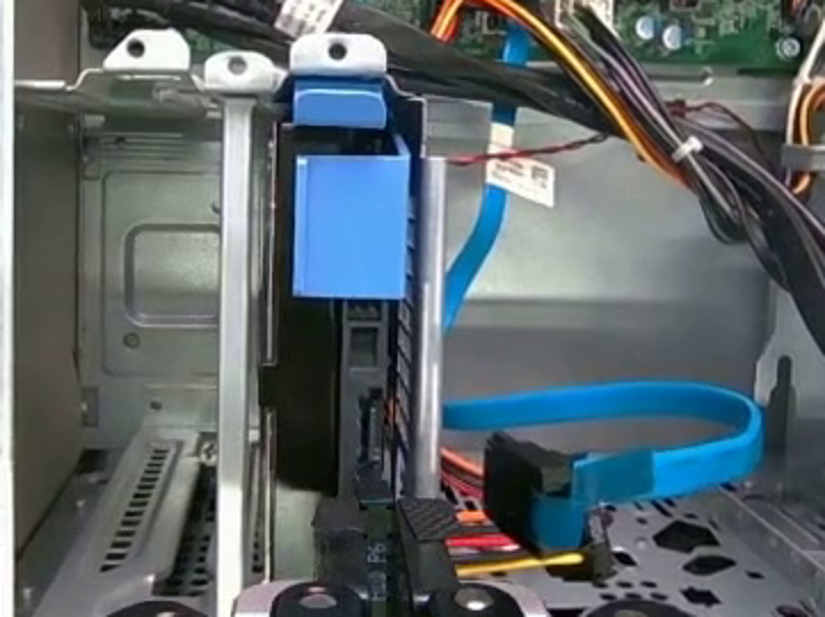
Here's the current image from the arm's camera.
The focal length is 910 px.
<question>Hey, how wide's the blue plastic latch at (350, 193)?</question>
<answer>2.1 centimetres</answer>
